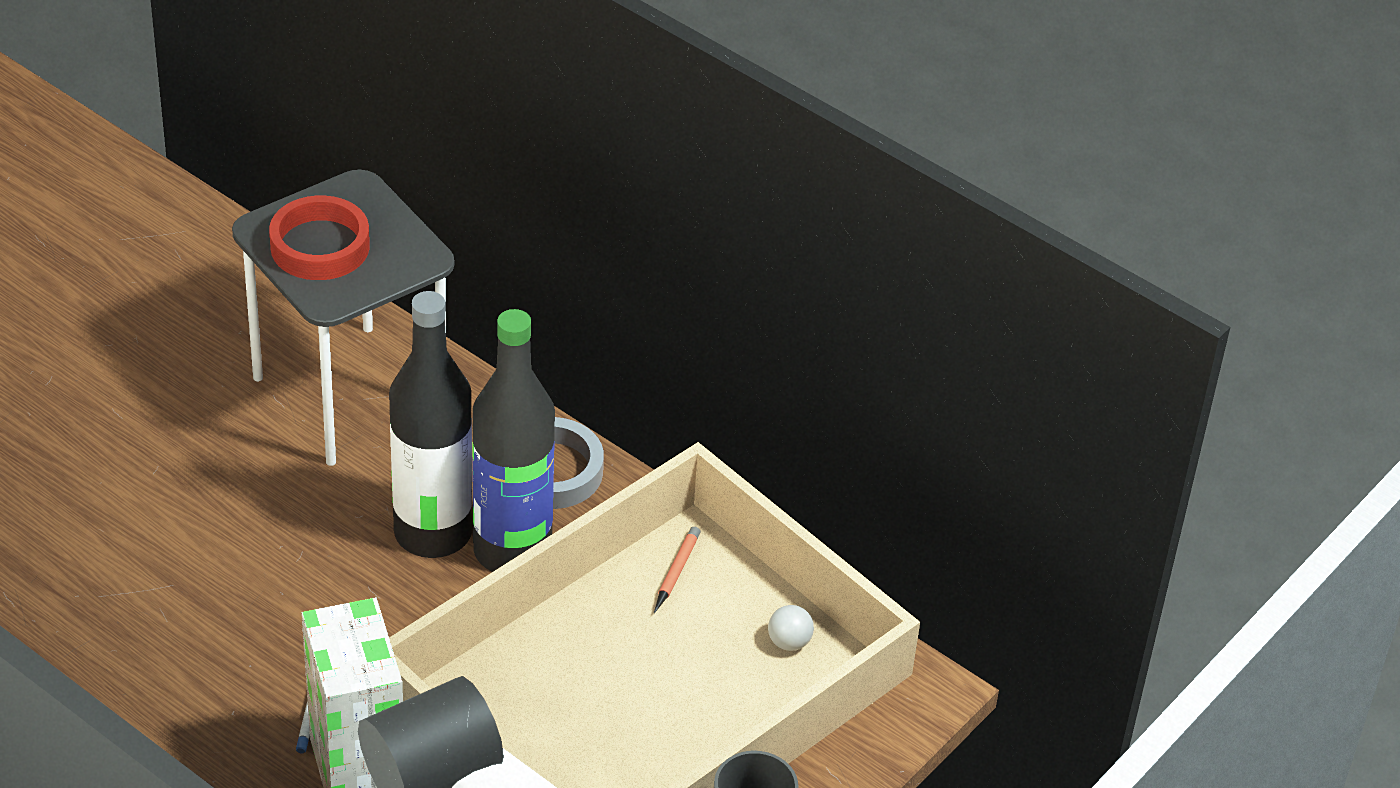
**Question:** i need the depth for the bottle at (x=512, y=452)
(in m) Digits only.
**Answer:** 2.75

**Question:** So is the ball at (x=790, y=627) further from the camera than 4 metres, would you say? True or false?
**Answer:** False.

**Question:** I need the actual distance from the surface at (x=793, y=384) to the ball at (x=790, y=627), not the on-screen one. (in m) Digits only.
**Answer:** 0.50

**Question:** Tell me if the surface at (x=793, y=384) is nearer to the camera than 2 metres. True or false?
**Answer:** False.

**Question:** What is the distance between the surface at (x=885, y=523) and the pen at (x=677, y=566), measured point to point, in m? Digits only.
**Answer:** 0.45

**Question:** Need the closer of the box at (x=346, y=685) and the surface at (x=1032, y=91) to the camera.
**Answer:** box at (x=346, y=685)

**Question:** Depth of the pen at (x=677, y=566) from the viewer, in m? Digits only.
**Answer:** 2.87

**Question:** closest to cam between the surface at (x=415, y=401) and the surface at (x=885, y=523)?
**Answer:** surface at (x=415, y=401)

